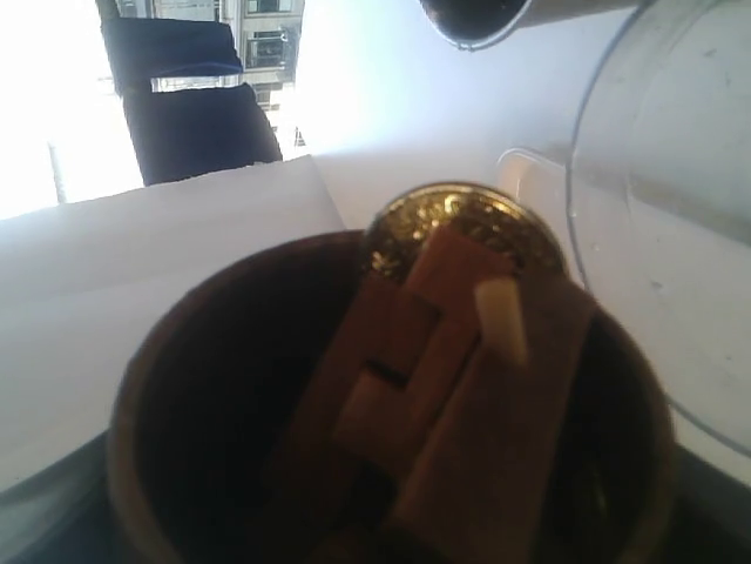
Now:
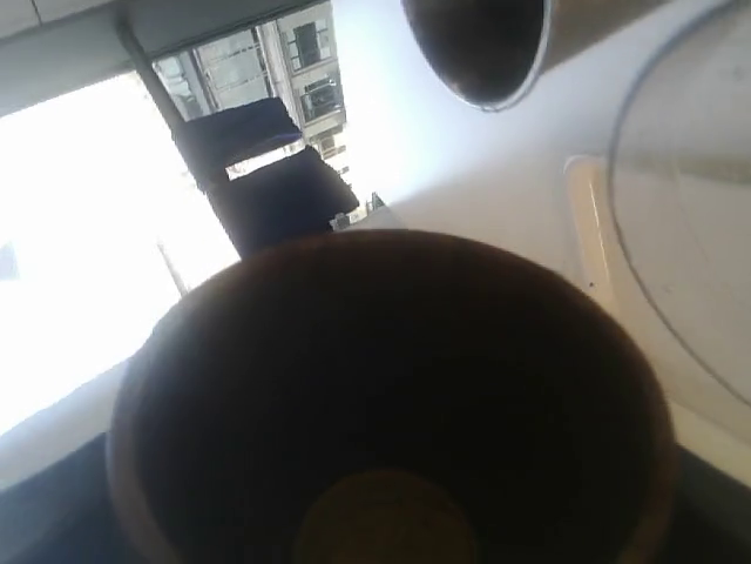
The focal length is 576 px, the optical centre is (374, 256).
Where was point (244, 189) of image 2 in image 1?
[164, 106]
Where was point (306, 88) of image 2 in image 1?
[256, 34]
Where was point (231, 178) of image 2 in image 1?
[154, 90]
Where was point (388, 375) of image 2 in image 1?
moved
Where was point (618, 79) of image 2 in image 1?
[571, 83]
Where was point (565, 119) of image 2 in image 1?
[510, 110]
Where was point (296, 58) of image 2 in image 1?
[253, 0]
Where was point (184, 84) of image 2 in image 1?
out of view
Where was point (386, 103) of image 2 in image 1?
[342, 53]
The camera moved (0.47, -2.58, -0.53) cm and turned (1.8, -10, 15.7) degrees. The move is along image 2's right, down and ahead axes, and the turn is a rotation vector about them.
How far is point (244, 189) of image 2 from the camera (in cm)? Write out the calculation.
In image 1: (164, 106)
Lens distortion: small
Without the rotation = (164, 106) rotated by (-1.8, 10, -15.7) degrees = (244, 178)
Disparity in y = 178 - 189 = -11 px
Pixels from centre = 178 - 256 = -78 px
Depth = (focal length · move down - pixels from centre · move ahead) / disparity = (576 · (-2.58) - (-78) · (-0.53)) / (-11) = (-1486.08 - 41.34) / (-11) = -1527.42 / (-11) = 138.9 cm
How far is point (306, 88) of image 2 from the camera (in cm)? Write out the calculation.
In image 1: (256, 34)
Lens distortion: small
Without the rotation = (256, 34) rotated by (-1.8, 10, -15.7) degrees = (307, 85)
Disparity in y = 85 - 88 = -3 px, too small to triangulate
Estimated depth ≈ 332.5 cm
